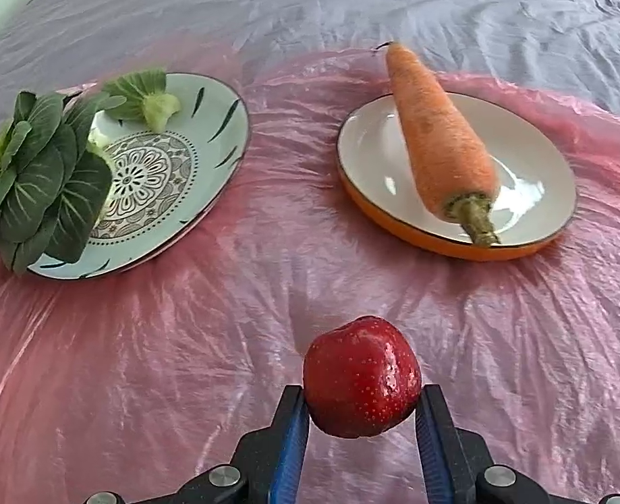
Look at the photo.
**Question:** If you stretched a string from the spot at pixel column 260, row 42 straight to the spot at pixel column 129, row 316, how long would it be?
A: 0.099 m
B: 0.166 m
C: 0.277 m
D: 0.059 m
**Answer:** C

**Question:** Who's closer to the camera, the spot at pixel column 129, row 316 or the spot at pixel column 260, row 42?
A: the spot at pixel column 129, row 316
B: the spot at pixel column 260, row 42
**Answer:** A

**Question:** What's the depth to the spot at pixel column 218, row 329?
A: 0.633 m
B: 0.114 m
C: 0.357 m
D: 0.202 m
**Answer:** D

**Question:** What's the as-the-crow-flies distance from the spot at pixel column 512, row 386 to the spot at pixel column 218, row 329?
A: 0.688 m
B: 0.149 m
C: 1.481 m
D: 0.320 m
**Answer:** B

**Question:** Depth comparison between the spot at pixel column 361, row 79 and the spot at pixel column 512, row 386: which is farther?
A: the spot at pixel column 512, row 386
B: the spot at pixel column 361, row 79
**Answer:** B

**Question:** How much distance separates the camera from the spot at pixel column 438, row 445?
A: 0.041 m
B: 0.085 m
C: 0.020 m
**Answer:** B

